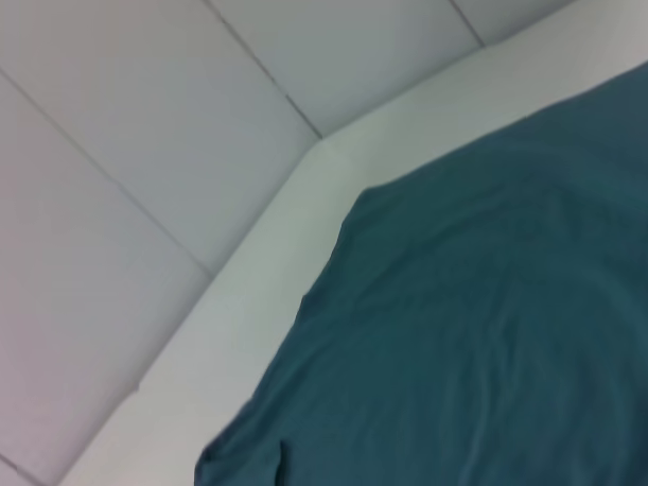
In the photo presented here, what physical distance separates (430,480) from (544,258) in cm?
18.1

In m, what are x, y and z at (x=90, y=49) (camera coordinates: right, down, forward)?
(-0.346, -0.287, 0.965)

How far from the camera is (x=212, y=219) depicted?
1.06 meters

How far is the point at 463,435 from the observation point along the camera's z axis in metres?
0.39

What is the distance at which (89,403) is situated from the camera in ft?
2.90

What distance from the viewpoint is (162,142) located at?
3.356ft

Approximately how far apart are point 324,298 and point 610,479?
393mm

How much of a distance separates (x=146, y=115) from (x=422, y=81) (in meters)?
0.44

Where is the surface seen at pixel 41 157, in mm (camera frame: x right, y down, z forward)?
(-387, -117, 893)

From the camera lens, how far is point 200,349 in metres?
0.82

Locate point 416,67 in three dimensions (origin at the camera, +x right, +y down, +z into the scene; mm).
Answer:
(147, -280, 1027)

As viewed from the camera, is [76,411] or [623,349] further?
[76,411]

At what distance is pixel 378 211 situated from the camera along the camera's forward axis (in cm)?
74.3

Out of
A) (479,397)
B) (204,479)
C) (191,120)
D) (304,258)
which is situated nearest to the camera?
(479,397)

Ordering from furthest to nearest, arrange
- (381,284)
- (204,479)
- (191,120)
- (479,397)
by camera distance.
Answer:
(191,120) > (381,284) > (204,479) > (479,397)

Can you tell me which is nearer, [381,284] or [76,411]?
[381,284]

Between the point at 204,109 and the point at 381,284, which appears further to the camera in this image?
the point at 204,109

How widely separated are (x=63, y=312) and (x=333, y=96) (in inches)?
22.91

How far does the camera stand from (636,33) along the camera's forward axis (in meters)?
0.64

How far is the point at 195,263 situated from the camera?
3.372 feet

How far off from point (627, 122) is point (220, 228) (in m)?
0.69

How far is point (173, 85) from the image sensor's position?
1.05 meters

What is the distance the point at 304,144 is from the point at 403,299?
28.05 inches
